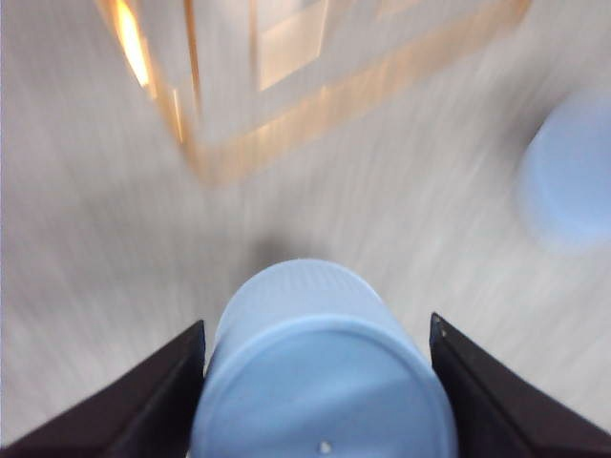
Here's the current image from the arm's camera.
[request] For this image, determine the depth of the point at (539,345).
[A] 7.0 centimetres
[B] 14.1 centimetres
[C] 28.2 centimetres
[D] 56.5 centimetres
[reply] [C]
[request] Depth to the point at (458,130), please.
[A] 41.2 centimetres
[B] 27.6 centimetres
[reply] [B]
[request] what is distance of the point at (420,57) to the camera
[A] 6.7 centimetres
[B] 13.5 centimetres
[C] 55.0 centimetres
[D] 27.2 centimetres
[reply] [D]
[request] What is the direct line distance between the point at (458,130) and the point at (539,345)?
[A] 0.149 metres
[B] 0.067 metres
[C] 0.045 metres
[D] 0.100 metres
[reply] [A]
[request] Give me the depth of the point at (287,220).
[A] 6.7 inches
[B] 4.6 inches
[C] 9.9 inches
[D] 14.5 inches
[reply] [C]
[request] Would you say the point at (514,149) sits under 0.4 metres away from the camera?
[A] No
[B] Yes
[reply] [B]
